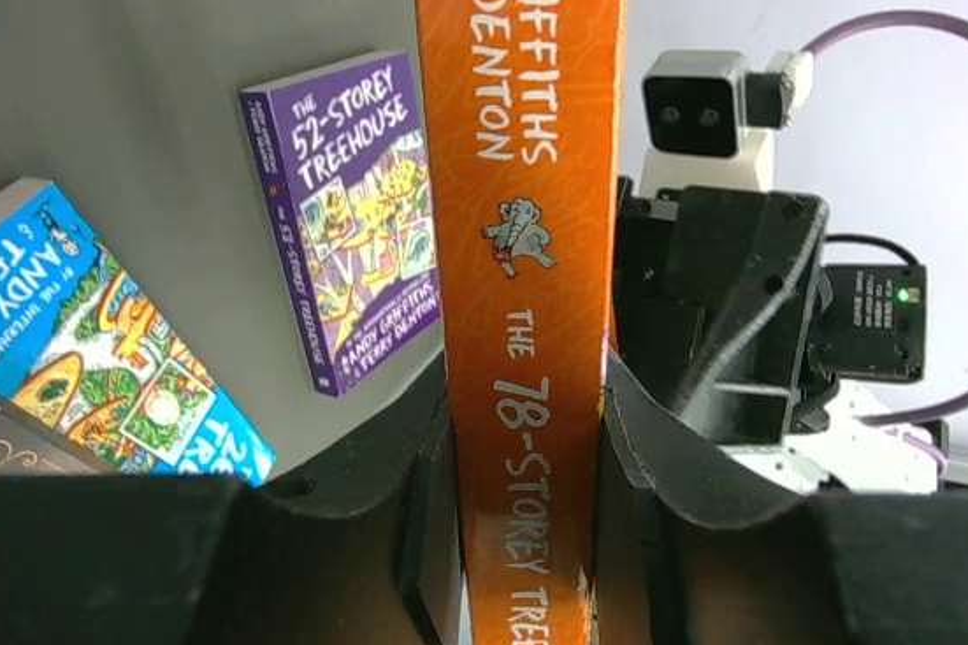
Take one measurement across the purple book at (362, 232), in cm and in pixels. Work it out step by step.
Real size ≈ 19.5 cm
Endpoints: (321, 69), (393, 350)
Size in the image = sqrt((393 - 321)^2 + (350 - 69)^2) = 290 px
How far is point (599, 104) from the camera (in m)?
0.084
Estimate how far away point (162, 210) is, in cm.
32.9
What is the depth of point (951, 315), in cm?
75.4
